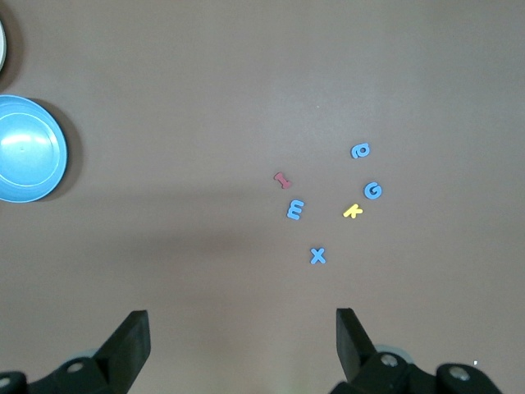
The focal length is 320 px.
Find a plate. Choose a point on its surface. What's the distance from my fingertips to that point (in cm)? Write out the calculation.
Where the fingertips would meet: at (243, 313), depth ≈ 16.4 cm
Plate: at (34, 148), depth ≈ 59.6 cm
Forward = object depth − fingertip depth = 59.6 − 16.4 = 43.2 cm
Right of the fingertips ≈ -42.6 cm
Down from the fingertips ≈ -15.5 cm
Distance = √(forward² + right² + down²) = √(43.2² + (-42.6)² + (-15.5)²) = 62.6 cm
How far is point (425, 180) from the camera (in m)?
0.606
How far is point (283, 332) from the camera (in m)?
0.666
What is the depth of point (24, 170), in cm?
60.3
